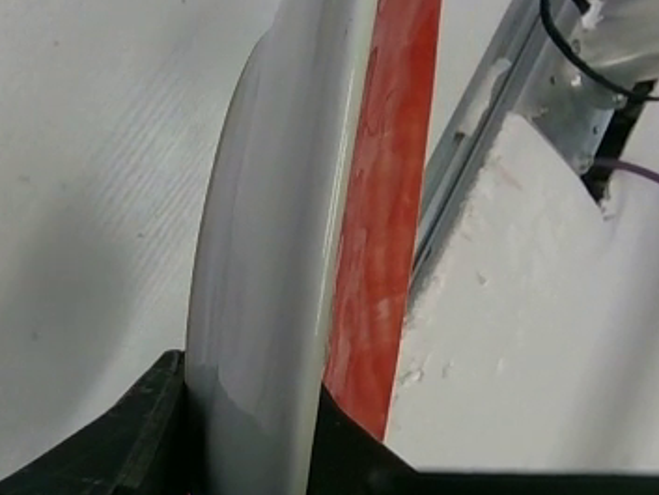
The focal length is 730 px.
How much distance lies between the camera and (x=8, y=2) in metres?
0.347

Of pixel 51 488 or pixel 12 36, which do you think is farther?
pixel 12 36

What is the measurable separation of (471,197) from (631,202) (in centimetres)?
18.5

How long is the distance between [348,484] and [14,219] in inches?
12.27

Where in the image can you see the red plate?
[385, 187]

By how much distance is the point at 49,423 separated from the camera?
35.4cm

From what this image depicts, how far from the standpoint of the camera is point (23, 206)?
1.145ft

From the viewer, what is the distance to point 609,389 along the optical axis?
0.607 metres

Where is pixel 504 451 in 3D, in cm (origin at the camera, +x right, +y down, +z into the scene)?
(12.7, 14.8, 53.4)

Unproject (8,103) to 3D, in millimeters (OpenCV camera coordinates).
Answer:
(-156, -70, 346)

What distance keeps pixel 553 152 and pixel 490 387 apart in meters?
0.183

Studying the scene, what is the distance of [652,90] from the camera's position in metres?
0.641

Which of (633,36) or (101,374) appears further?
(633,36)

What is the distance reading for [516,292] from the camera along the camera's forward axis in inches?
21.31

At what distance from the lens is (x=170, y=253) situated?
39.4 centimetres

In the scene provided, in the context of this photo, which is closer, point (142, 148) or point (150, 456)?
point (150, 456)

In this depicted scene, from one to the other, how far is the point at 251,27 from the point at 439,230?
184 millimetres

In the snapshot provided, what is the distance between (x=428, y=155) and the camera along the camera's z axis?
0.503 meters
